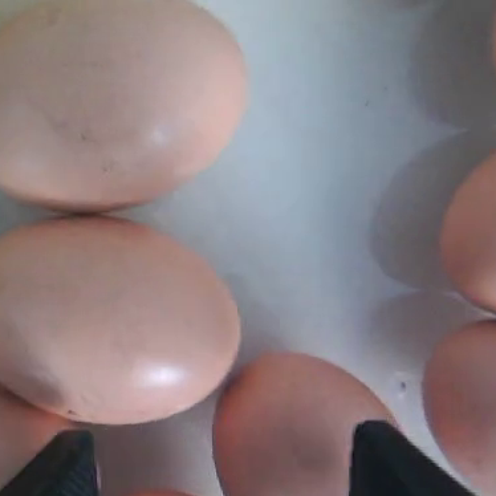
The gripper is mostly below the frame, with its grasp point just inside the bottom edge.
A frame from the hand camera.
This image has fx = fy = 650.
Let me know the depth of the brown egg located at (97,105). I need it in cm. Just the number.
11.8
If you want to line up with the brown egg located at (97,105), is it a left or a right move?
left
To aim straight at the brown egg located at (97,105), how far up or down in the gripper frame should the gripper travel, in cm? Just the number. Positive means up.
6.4
